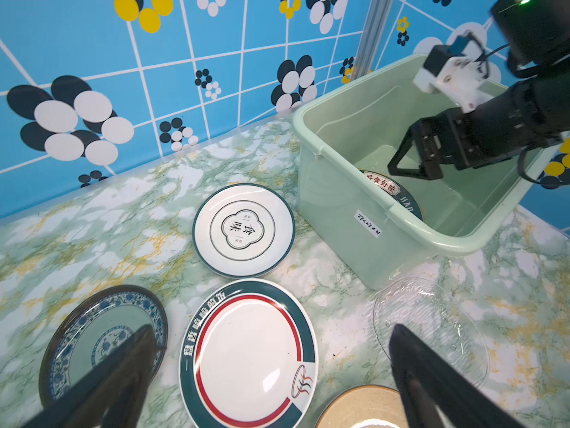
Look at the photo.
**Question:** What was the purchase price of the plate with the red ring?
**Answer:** The purchase price of that plate cannot be determined from the photograph.

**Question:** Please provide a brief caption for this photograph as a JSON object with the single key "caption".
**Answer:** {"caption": "A robotic gripper reaches into a bin beside several plates on a marble-patterned surface."}

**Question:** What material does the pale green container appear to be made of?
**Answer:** It appears to be plastic.

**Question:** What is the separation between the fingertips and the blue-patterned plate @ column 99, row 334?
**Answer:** about 14.2 inches

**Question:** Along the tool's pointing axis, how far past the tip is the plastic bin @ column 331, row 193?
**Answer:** about 9.3 inches

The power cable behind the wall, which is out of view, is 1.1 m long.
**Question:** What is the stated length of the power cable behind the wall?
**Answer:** The stated length of the power cable is 1.1 m.

